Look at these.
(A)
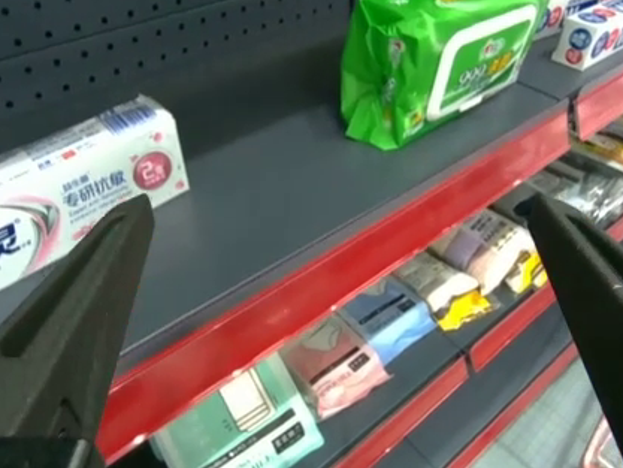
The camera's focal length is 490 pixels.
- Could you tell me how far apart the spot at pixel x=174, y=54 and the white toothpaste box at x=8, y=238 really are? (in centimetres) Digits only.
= 30.0
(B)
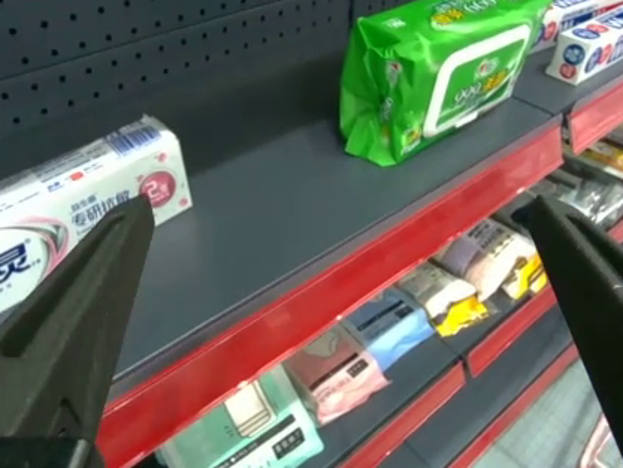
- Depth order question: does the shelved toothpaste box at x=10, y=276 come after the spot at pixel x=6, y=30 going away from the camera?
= No
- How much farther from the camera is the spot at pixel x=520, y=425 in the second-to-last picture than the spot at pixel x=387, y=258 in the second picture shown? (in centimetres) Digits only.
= 83.1
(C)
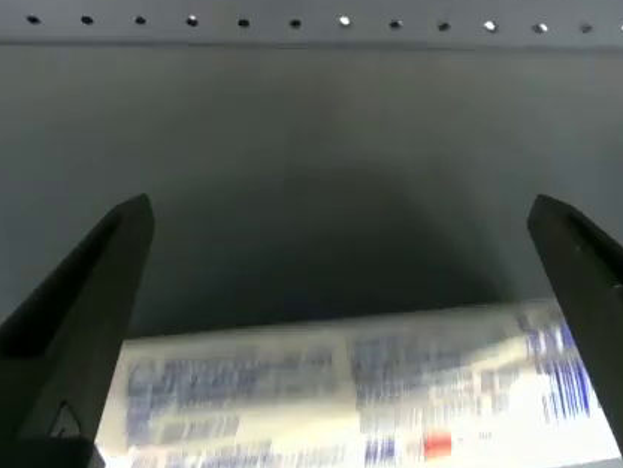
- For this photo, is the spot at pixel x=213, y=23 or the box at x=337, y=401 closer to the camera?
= box at x=337, y=401
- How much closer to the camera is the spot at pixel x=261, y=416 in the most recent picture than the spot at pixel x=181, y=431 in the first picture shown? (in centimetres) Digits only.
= 45.5
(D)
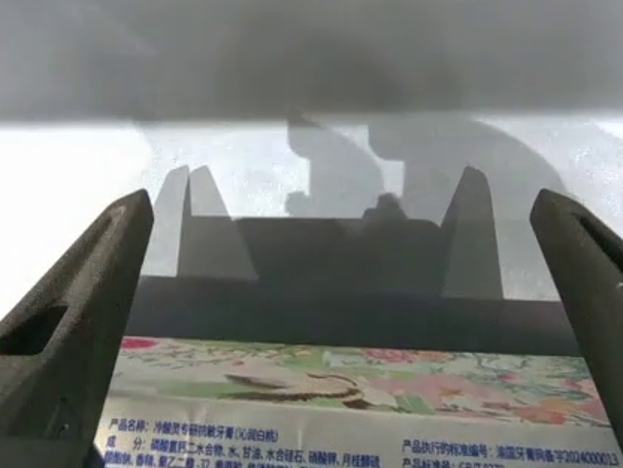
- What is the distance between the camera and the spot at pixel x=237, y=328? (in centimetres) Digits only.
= 15.9
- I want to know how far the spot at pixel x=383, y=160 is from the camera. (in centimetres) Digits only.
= 15.9
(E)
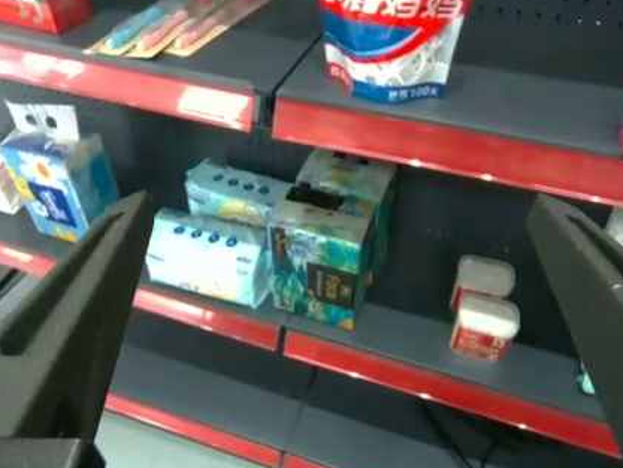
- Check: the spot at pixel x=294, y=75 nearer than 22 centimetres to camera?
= No
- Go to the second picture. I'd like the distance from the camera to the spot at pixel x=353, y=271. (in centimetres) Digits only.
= 34.3
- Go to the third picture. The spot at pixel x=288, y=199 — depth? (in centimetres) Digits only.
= 21.9
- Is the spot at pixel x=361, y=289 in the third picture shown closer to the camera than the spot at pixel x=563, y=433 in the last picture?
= Yes
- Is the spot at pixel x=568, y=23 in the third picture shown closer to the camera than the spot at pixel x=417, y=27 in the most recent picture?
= Yes
